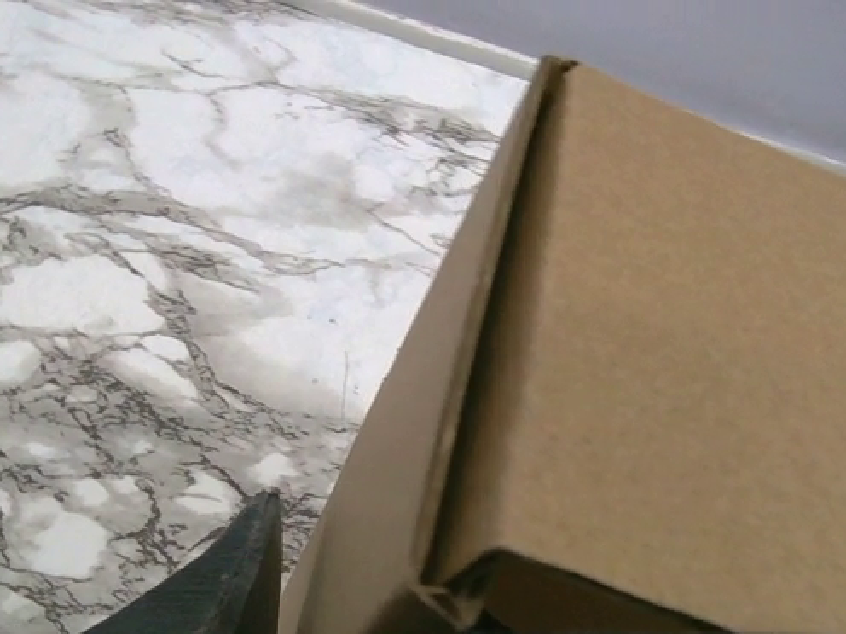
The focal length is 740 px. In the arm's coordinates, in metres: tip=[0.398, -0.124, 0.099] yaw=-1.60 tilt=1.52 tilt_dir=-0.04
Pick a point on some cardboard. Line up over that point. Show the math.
Cardboard: pixel (717, 426)
Where the gripper would land: (319, 510)
Error right in the picture ≈ 0.019 m
Error up in the picture ≈ -0.034 m (measured parallel to the ground, though from here the point appears above the landing spot)
Picture right, in the arm's axes = (cos(yaw), sin(yaw)) = (cos(-1.60), sin(-1.60)) = (-0.029, -1.000)
Picture up, in the arm's axes = (-sin(yaw), cos(yaw)) = (1.000, -0.029)
Move = error right × picture right + error up × picture up = 0.019 × (-0.029, -1.000) + (-0.034) × (1.000, -0.029) = (-0.035, -0.018) m
Goal = tip + move = (0.398, -0.124) + (-0.035, -0.018) = (0.363, -0.142) m
Length of the move = √((-0.035)² + (-0.018)²) = 0.039 m
Lined up before moving (within 0.02 m)? 0.039 ≥ 0.02, so no
